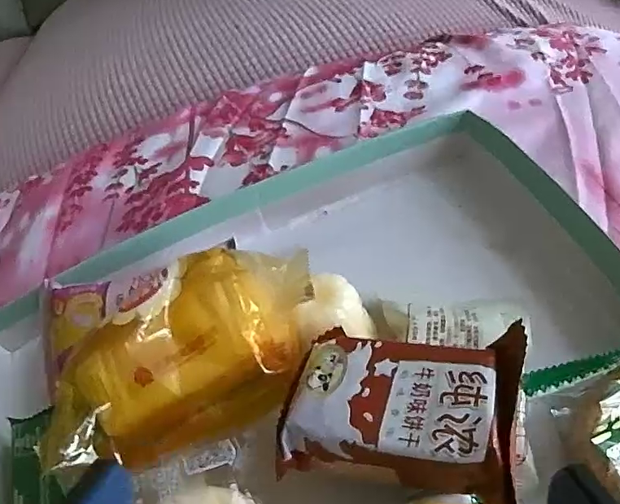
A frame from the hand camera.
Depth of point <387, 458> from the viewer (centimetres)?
Along the camera's viewing axis, point <387, 458> is 13.4 cm out.
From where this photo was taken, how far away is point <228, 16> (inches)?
Point <228, 16> is at a depth of 17.0 in.
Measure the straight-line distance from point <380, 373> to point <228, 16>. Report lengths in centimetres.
The estimated distance from point <228, 16> to point <380, 373> is 39.6 cm.
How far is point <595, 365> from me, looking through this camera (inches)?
From the lens, point <595, 365> is about 6.3 in away.
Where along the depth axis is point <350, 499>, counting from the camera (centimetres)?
From where the picture was taken, point <350, 499> is about 15.4 cm away.
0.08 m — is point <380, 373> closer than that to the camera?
No.
